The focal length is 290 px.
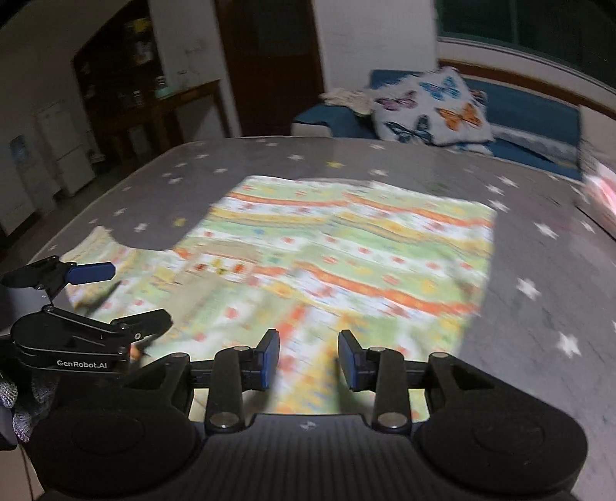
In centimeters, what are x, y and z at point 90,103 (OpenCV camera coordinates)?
(-339.5, -253.3, 289.8)

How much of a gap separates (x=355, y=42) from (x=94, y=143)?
166.02 inches

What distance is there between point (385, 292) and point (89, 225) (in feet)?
1.780

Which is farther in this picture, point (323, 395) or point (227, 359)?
point (323, 395)

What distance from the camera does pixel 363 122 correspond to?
1.365 metres

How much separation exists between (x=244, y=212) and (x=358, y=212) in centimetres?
14.2

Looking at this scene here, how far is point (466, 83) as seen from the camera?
47.84 inches

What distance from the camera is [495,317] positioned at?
188 millimetres

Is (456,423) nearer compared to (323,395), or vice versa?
(456,423)

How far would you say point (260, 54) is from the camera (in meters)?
1.868

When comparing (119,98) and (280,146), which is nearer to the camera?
(280,146)

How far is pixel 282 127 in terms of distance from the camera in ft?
7.371

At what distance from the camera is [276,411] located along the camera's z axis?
155 millimetres

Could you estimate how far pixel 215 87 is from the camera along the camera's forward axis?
2.036 metres

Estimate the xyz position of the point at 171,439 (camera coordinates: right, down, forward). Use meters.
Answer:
(-0.028, 0.035, 0.045)

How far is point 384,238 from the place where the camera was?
0.278 meters

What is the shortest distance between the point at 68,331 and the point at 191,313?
102 mm

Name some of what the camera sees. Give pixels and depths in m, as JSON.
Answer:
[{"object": "garment", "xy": [347, 251], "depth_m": 0.271}]
